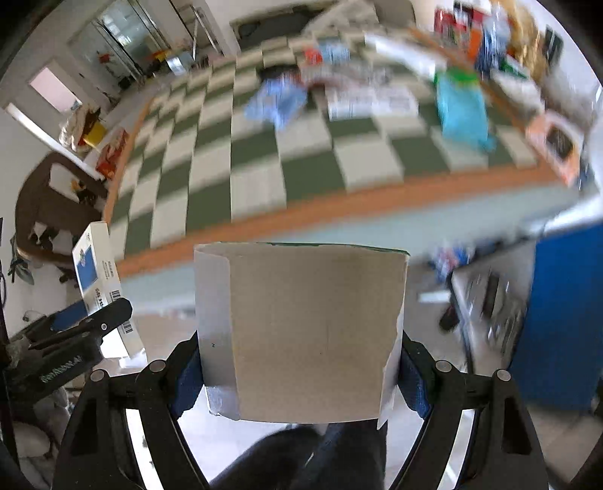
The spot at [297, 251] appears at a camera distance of 0.081 m.
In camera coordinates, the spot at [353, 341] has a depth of 0.080 m.
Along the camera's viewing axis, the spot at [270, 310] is 0.081 m out.
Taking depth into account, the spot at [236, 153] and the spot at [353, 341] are 0.327 m apart.
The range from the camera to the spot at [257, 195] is 0.287 m.
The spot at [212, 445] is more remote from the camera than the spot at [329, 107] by 0.531 m.
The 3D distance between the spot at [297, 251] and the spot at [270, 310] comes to 0.023 m.
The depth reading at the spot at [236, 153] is 0.321 m.
